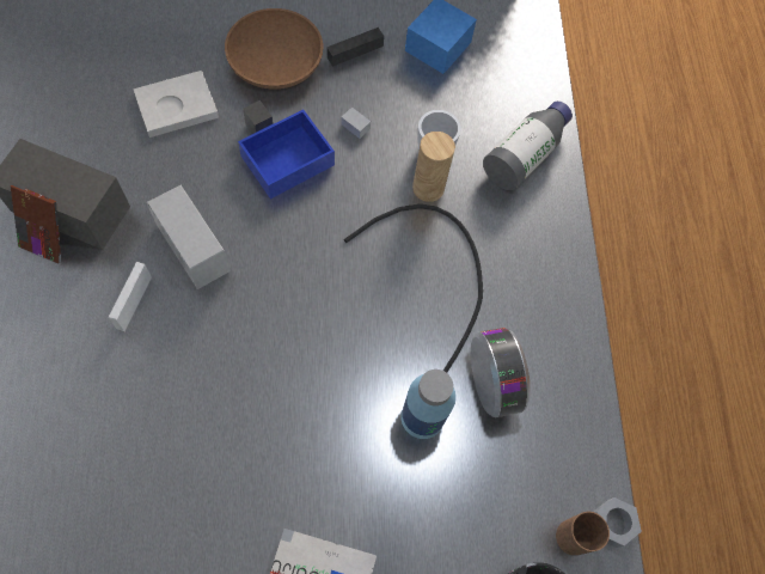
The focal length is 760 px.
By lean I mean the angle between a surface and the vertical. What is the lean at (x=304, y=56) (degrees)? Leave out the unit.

90

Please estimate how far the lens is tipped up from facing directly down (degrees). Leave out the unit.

24

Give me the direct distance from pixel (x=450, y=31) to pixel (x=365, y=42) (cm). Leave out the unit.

10

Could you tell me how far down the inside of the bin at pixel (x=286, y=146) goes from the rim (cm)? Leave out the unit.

3

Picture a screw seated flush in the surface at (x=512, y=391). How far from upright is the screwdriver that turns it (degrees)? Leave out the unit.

43

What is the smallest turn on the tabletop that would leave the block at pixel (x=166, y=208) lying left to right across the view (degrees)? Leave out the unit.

56

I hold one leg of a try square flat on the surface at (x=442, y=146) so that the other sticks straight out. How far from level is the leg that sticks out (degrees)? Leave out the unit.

90

